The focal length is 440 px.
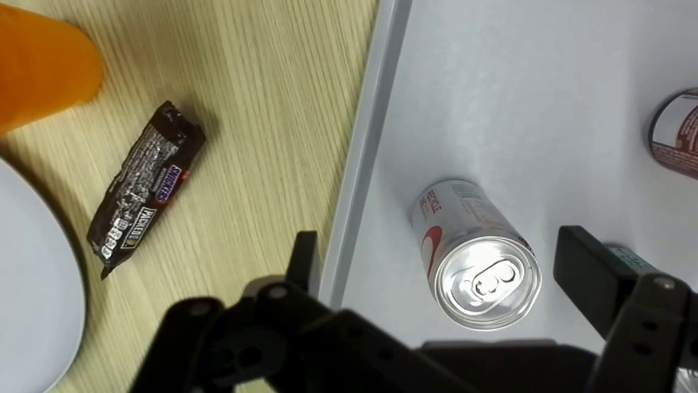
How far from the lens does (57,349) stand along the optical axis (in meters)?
0.366

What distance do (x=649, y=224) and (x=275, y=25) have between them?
30.1 cm

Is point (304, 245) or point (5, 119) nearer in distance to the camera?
point (304, 245)

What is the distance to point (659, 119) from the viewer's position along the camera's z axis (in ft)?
0.944

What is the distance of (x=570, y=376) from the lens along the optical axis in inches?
3.29

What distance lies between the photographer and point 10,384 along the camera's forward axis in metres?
0.379

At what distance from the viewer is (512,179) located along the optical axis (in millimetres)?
313

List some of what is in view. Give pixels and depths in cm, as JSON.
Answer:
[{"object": "silver can", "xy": [486, 283], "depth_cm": 22.3}]

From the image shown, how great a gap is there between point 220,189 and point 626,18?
29.8 cm

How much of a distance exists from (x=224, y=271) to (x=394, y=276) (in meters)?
0.133

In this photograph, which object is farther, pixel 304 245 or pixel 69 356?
pixel 69 356

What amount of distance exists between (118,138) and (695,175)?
0.380 m

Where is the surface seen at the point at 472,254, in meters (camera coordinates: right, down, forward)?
(0.061, 0.029, 0.219)

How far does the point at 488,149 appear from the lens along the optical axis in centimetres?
30.8

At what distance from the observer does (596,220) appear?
1.049ft

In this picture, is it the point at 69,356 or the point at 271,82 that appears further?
the point at 69,356

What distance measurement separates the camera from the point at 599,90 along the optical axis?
0.963 ft

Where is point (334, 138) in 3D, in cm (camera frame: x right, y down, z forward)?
(-1.0, -4.1, 31.3)
